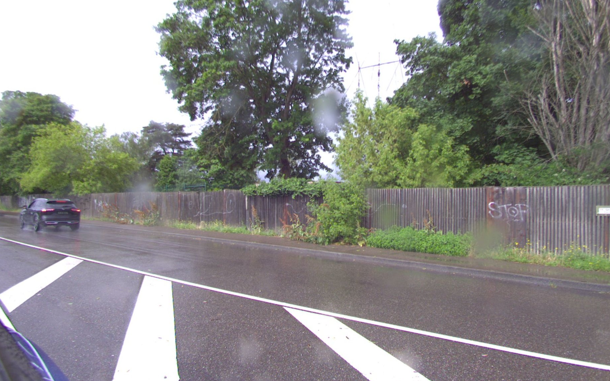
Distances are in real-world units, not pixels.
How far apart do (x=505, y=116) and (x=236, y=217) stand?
1288cm

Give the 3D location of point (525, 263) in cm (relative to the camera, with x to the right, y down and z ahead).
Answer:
(581, 186, 877)

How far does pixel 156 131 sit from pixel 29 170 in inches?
1796

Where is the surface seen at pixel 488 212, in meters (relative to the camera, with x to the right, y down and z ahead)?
(5.52, 0.64, 10.02)

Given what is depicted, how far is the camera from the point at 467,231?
10.4 meters

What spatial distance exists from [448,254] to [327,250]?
3.98 meters

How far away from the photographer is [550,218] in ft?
30.0

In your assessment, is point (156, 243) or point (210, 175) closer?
point (156, 243)

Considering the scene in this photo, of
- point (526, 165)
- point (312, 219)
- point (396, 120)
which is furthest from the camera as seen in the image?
point (396, 120)

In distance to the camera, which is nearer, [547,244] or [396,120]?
[547,244]

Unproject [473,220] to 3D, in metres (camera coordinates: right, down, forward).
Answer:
(5.21, 0.90, 10.32)

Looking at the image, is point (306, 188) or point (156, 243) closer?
point (306, 188)

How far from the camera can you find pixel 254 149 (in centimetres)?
2856

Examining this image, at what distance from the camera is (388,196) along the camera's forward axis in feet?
39.2

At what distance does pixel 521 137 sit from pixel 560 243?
470cm

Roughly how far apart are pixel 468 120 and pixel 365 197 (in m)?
5.44

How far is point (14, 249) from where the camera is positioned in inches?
403

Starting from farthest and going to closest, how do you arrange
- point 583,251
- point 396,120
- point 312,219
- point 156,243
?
point 156,243, point 396,120, point 312,219, point 583,251

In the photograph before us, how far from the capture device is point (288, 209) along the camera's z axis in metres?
14.6

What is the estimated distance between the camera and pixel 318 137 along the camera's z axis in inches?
983

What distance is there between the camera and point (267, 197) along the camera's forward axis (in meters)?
15.2

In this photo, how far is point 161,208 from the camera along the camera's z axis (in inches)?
804

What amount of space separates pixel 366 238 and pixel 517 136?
6405mm
